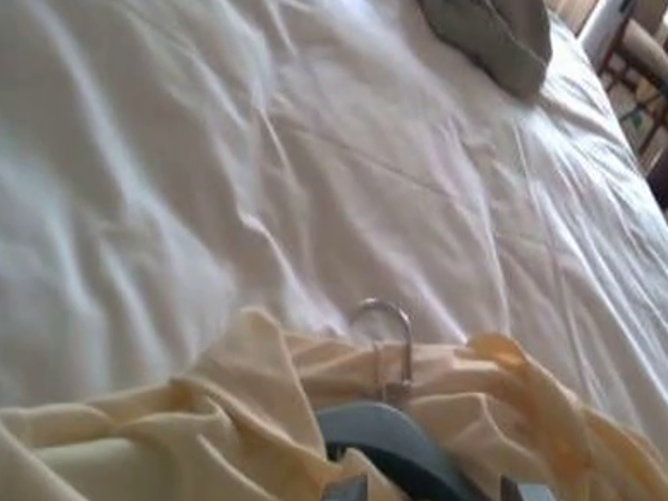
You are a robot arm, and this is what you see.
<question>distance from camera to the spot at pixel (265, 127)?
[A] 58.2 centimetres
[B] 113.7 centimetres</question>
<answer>[A]</answer>
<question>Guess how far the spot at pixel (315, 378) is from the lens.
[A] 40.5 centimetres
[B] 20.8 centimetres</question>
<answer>[A]</answer>
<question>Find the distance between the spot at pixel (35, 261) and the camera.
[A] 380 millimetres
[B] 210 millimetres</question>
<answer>[A]</answer>
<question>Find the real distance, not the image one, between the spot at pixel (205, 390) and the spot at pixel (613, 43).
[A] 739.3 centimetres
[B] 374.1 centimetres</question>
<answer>[B]</answer>
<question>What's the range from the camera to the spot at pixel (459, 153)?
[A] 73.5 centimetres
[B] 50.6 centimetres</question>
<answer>[A]</answer>
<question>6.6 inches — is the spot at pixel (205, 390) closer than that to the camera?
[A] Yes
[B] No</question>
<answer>[B]</answer>
